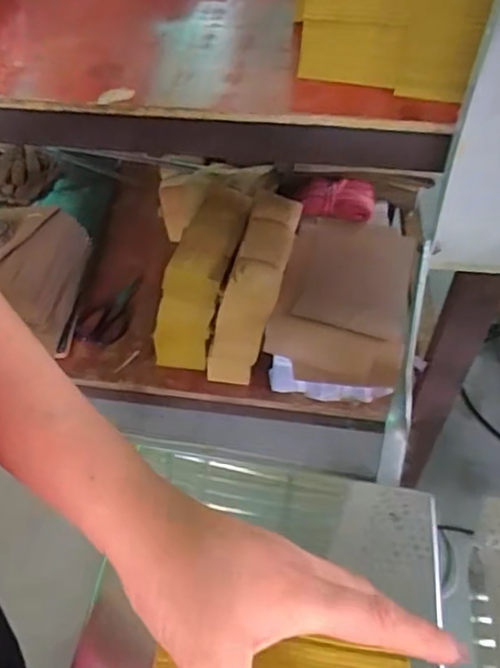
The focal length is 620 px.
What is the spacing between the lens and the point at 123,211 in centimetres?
130.4

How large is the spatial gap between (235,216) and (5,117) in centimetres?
44.2

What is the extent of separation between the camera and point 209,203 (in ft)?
3.611

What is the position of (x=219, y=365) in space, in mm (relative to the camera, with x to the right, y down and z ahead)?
(-55, 53, 1065)

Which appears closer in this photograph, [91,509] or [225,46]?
[91,509]

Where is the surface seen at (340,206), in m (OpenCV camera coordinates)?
(0.156, -0.226, 1.126)

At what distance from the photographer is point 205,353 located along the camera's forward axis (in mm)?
1065

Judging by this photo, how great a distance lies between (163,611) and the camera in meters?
0.256

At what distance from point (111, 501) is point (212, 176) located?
994 millimetres

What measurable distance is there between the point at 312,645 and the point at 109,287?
3.239ft

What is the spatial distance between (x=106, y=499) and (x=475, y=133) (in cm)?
42.8

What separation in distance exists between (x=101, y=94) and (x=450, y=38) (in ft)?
1.274

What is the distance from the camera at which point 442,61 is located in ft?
2.315

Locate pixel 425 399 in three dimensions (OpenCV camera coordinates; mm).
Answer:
(274, 103, 1029)

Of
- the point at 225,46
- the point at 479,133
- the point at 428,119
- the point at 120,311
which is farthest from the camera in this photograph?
the point at 120,311

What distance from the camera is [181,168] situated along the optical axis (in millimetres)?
1288

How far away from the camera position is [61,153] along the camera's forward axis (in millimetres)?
1427

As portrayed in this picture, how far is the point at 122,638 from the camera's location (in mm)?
577

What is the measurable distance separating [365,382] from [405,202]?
1.326 ft

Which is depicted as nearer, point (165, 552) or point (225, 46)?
point (165, 552)

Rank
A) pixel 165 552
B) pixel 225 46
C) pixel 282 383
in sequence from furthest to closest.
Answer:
1. pixel 282 383
2. pixel 225 46
3. pixel 165 552

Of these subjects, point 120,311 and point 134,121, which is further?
point 120,311

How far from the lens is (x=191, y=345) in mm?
1060
